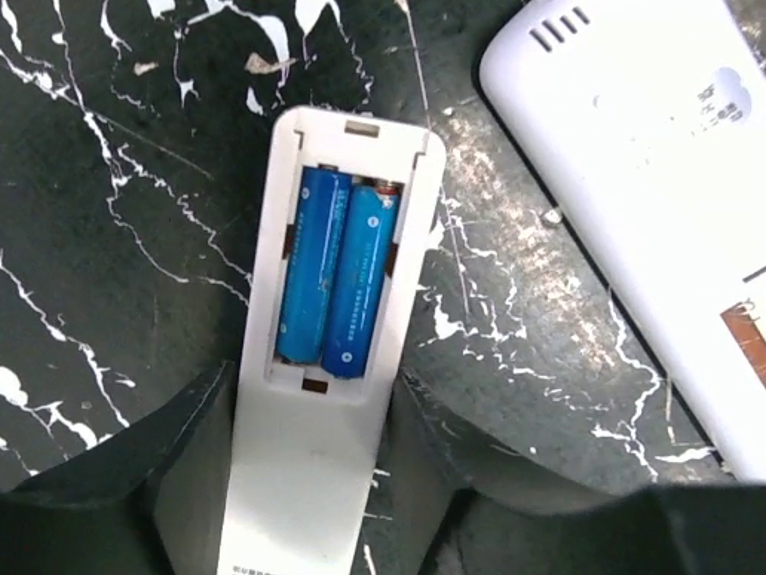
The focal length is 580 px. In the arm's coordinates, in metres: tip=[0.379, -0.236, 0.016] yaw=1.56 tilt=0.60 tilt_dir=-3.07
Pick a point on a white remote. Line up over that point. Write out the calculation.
White remote: at (300, 504)
Where the gripper would land: (309, 376)
Offset right in the picture: about -0.001 m
Offset up in the picture: about -0.026 m
Picture right, in the arm's axes = (cos(yaw), sin(yaw)) = (cos(1.56), sin(1.56)) = (0.011, 1.000)
Picture up, in the arm's axes = (-sin(yaw), cos(yaw)) = (-1.000, 0.011)
Move = offset right * picture right + offset up * picture up = -0.001 * (0.011, 1.000) + (-0.026) * (-1.000, 0.011) = (0.026, -0.001) m
Target = tip + move = (0.379, -0.236) + (0.026, -0.001) = (0.405, -0.237) m
Distance to move = sqrt(0.026^2 + (-0.001)^2) = 0.026 m
Lined up before the move (within 0.02 m)? 0.026 >= 0.02, so no
